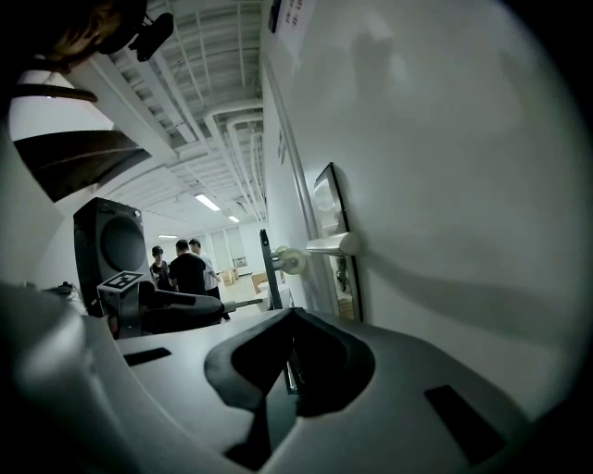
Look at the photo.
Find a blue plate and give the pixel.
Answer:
Can't see any blue plate
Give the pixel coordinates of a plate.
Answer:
<329, 214>
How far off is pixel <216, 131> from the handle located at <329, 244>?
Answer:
158.8 centimeters
